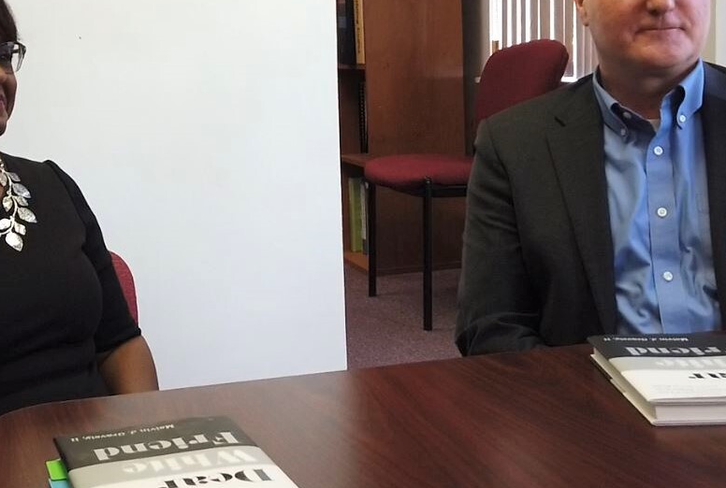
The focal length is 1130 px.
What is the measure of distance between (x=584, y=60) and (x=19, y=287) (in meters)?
3.48

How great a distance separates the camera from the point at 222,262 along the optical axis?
8.56ft

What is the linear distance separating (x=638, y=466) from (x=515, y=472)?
0.37 feet

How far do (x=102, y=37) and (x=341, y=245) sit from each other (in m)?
0.73

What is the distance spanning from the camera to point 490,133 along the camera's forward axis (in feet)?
6.04

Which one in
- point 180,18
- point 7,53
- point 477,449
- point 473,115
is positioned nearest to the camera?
point 477,449

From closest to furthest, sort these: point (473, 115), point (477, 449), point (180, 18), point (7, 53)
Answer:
point (477, 449) < point (7, 53) < point (180, 18) < point (473, 115)

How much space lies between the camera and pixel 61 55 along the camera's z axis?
244 centimetres

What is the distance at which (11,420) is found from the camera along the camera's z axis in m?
1.25

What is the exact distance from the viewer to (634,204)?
172 cm

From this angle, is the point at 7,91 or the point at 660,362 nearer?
the point at 660,362

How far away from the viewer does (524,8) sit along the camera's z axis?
16.4ft

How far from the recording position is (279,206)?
2638mm

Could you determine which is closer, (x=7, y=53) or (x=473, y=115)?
(x=7, y=53)

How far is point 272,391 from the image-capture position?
1.33 meters

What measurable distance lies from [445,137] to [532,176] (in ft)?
11.7

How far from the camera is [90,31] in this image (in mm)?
2444

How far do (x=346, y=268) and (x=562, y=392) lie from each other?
4.24 metres

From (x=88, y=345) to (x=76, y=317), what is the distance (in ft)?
0.23

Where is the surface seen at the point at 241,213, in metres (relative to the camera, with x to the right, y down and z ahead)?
(-0.28, -0.07, 2.61)

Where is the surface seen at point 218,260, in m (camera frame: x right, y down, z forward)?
(-0.33, 0.04, 2.61)

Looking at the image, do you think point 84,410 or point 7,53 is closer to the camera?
point 84,410

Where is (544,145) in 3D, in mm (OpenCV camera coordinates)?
(286, -155, 1774)
